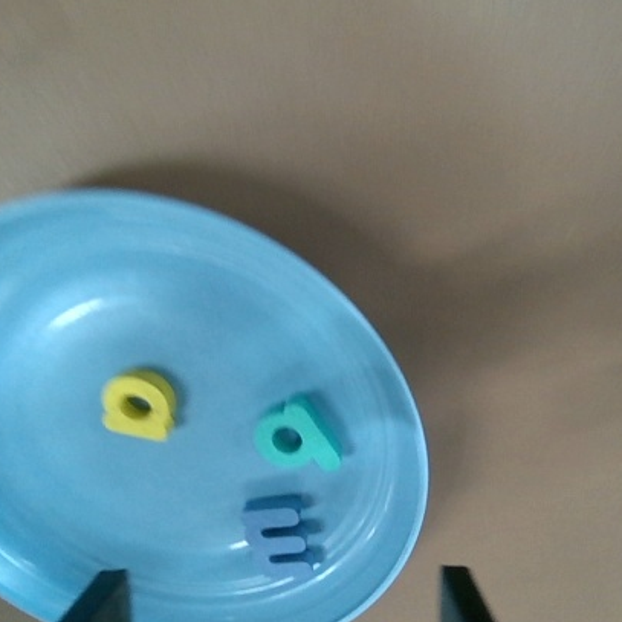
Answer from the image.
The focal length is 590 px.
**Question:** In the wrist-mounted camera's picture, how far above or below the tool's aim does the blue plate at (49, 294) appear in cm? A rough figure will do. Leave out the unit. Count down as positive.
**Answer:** -8

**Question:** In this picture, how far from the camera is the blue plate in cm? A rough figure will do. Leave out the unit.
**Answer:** 20

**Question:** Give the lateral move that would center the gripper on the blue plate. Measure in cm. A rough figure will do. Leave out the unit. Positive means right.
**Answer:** -8

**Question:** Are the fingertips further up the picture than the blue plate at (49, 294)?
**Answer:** no

